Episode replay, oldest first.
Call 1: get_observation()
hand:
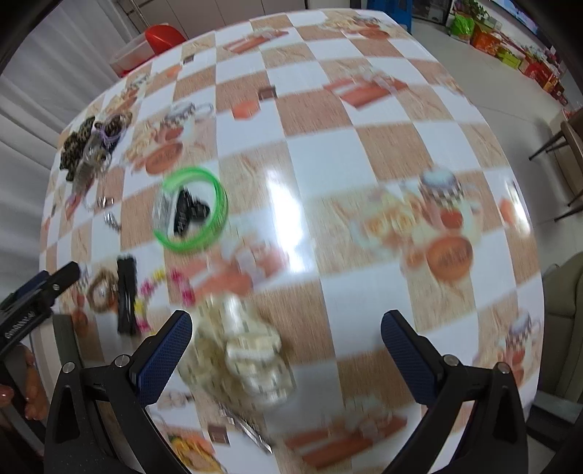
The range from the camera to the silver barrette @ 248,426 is 15 cm.
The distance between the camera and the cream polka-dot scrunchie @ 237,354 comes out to 12 cm.
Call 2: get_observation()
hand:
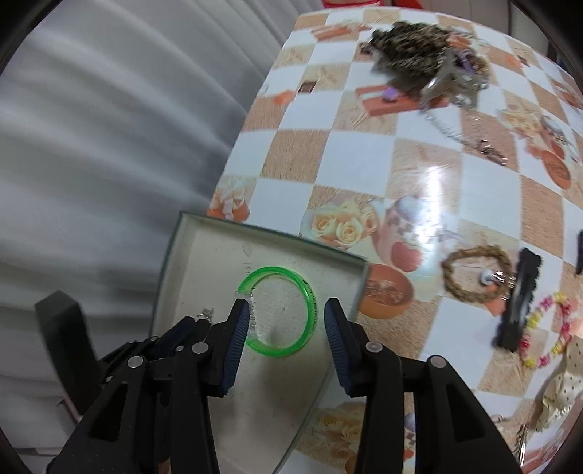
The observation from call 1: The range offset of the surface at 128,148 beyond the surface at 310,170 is 4 cm.
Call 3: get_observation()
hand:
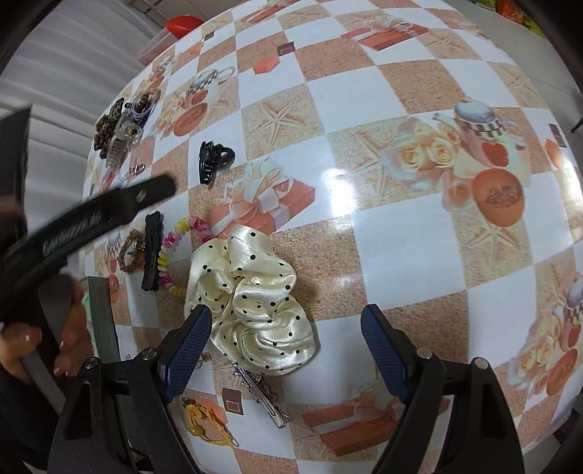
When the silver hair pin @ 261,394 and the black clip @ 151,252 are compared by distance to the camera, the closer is the silver hair pin.
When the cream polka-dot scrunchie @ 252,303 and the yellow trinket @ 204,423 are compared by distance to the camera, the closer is the cream polka-dot scrunchie.
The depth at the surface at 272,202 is 16 cm.
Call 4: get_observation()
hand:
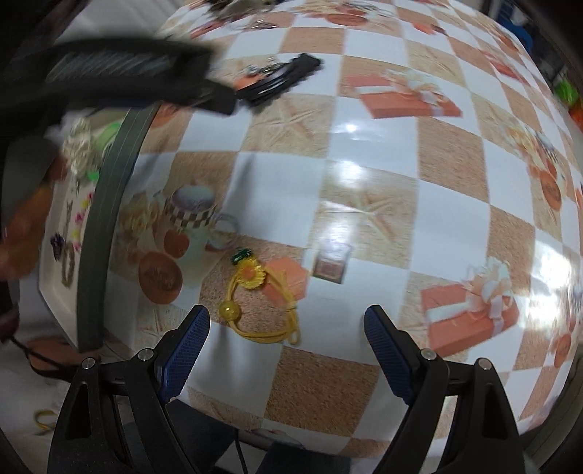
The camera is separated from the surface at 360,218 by 14 cm.
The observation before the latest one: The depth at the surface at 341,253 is 14 cm.
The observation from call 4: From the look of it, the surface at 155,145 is 18 cm from the camera.
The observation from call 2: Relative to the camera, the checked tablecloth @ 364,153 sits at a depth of 18 cm.
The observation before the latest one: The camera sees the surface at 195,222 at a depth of 18 cm.
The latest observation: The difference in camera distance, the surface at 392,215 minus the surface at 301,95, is -2 cm.
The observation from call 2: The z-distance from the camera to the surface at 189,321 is 19 cm.
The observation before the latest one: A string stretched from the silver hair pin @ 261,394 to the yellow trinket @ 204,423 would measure 10 cm.
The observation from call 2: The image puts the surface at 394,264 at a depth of 16 cm.
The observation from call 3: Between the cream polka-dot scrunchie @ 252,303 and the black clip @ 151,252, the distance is 15 cm.
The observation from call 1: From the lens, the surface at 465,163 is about 16 cm away.
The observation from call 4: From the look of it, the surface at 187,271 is 15 cm from the camera.
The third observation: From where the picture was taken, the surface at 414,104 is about 12 cm away.
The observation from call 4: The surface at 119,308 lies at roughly 17 cm from the camera.
